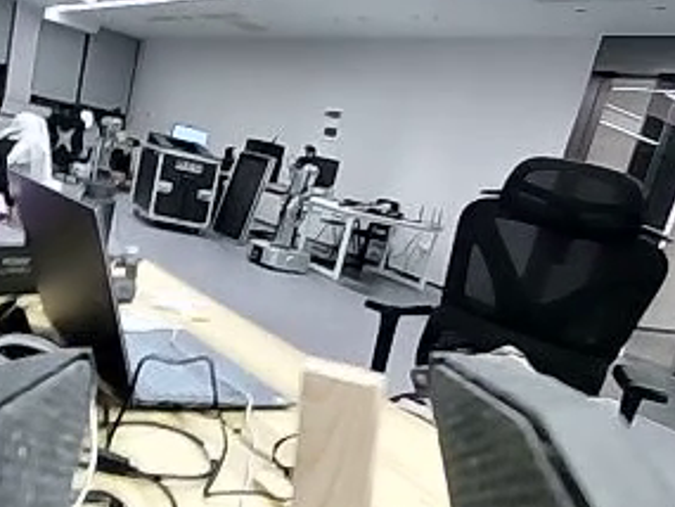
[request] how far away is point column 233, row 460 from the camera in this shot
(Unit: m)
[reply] 0.713 m
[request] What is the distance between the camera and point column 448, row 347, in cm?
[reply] 186.8 cm
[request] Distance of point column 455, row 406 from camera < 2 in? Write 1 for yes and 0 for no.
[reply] 0
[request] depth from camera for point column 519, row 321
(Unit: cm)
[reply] 177.8 cm
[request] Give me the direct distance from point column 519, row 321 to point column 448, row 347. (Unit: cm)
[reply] 19.3 cm
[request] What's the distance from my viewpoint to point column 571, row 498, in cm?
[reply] 6.2 cm
